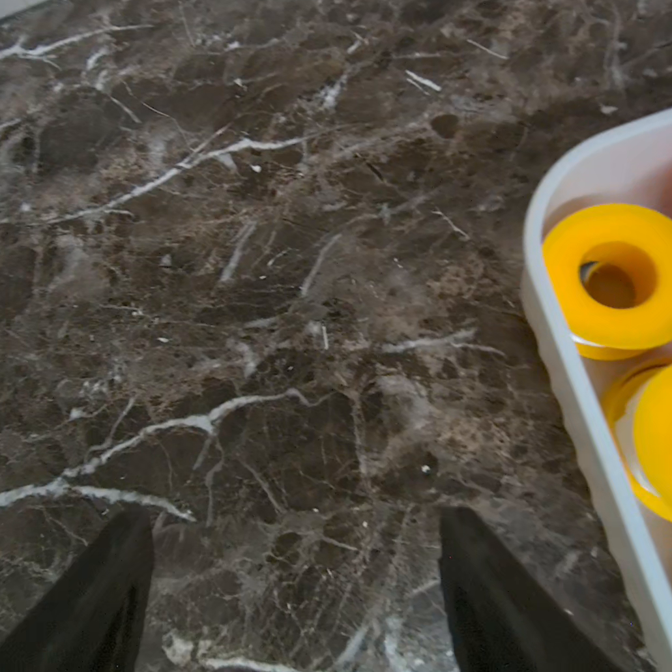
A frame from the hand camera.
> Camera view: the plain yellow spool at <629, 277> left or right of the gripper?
From what I can see, right.
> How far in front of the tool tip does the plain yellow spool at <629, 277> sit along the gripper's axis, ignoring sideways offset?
0.108 m ahead.
